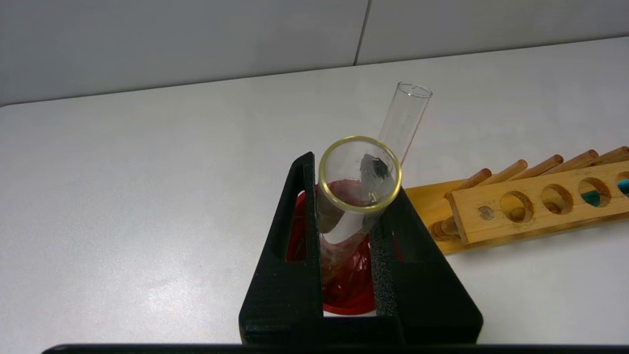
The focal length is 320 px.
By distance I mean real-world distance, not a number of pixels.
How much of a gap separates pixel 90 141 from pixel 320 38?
254 mm

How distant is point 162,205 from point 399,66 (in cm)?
29.6

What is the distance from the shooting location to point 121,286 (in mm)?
264

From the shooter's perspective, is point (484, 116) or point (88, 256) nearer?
point (88, 256)

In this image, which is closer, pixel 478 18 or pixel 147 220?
pixel 147 220

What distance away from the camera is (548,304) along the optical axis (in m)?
0.272

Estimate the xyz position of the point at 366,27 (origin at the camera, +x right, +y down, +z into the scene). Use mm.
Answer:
(56, -148, 317)

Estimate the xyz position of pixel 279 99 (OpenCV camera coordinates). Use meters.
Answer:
(-0.035, -0.082, 0.343)

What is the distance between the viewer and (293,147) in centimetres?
32.0

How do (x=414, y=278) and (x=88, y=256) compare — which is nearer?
(x=414, y=278)

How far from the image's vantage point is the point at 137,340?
24.8 cm

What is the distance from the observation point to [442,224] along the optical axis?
0.270 meters

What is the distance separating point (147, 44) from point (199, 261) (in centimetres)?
20.4

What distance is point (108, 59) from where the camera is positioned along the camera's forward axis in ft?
0.981

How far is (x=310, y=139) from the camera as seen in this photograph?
0.325 metres

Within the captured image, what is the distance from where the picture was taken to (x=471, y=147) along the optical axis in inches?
12.97

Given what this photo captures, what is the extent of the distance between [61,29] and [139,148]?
115 millimetres
